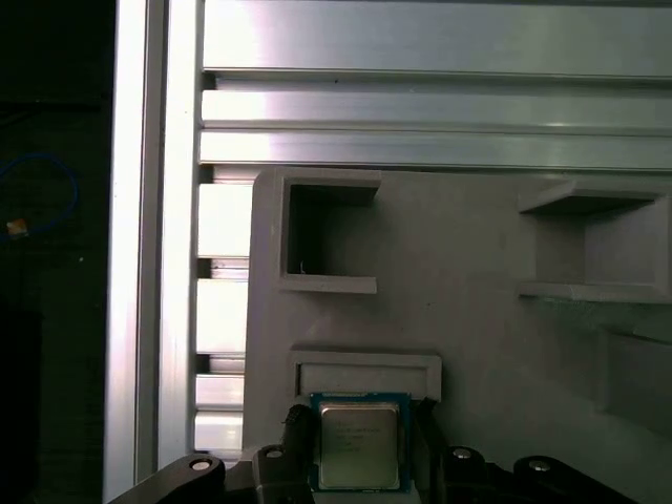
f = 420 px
**Question:** Check which of the point at (113, 287) and the chip located at (359, 447) is farther from the camera.
**Answer:** The point at (113, 287)

**Question:** the camera and the point at (148, 435) more than 89 millimeters apart? Return a boolean.
**Answer:** True

**Question:** Find the distance between the point at (448, 486) and the camera.
**Answer:** Roughly 96 millimeters

**Question:** Would you say the point at (107, 349) sits under 310 millimeters away from the camera? Return a boolean.
**Answer:** True

